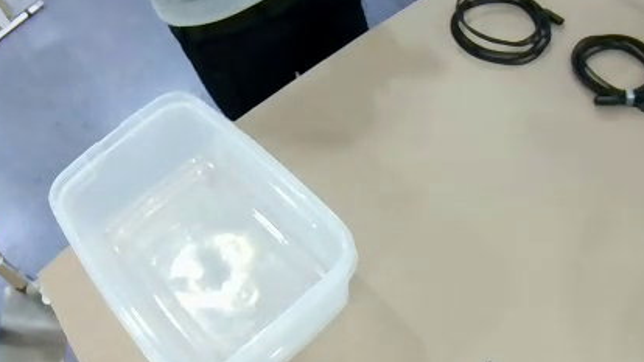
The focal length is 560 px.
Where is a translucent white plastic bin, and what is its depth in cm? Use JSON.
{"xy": [223, 264], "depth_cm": 63.7}
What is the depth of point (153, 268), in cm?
65.0
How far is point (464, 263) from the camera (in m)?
0.58
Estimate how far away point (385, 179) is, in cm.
65.7
